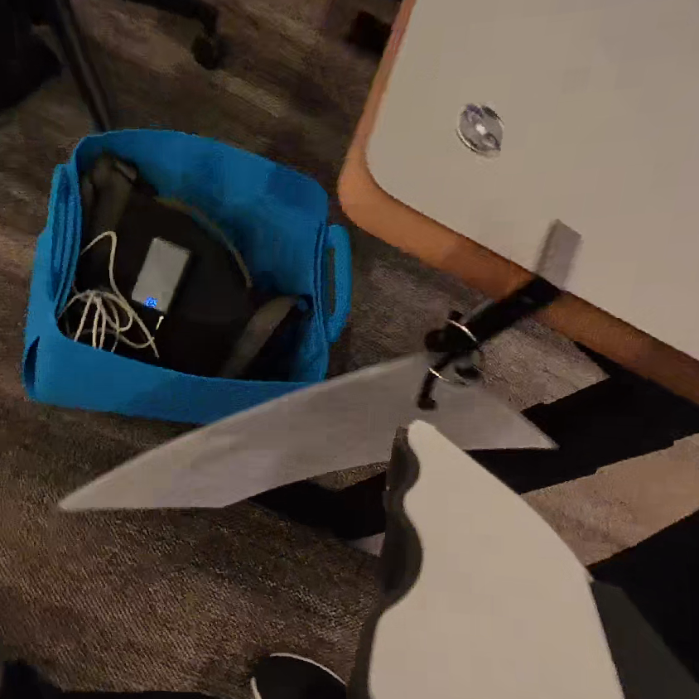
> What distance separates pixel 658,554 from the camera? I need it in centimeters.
35.3 cm.
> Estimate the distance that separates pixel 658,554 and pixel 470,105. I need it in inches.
10.9 in.
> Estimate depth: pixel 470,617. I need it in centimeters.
8.3 cm.
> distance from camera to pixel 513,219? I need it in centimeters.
44.4 cm.
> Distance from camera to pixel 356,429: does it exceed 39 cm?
Yes.
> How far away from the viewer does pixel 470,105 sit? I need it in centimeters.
46.4 cm.
